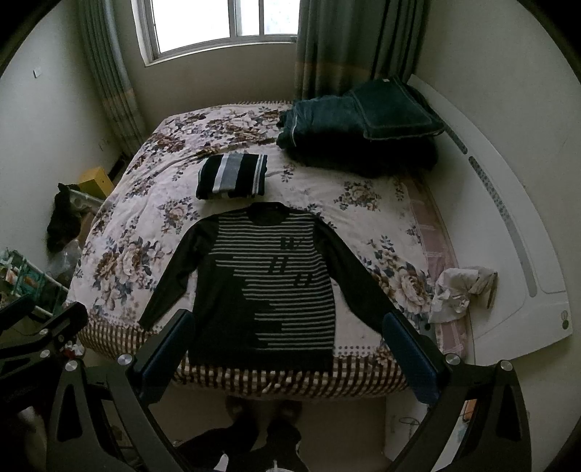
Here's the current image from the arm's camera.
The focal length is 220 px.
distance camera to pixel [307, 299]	0.726 metres
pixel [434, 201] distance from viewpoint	0.985 metres
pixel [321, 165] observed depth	1.045 metres
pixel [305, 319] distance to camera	0.692 metres
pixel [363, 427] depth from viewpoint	0.829 metres
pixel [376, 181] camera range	1.030 metres
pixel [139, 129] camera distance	1.594 metres
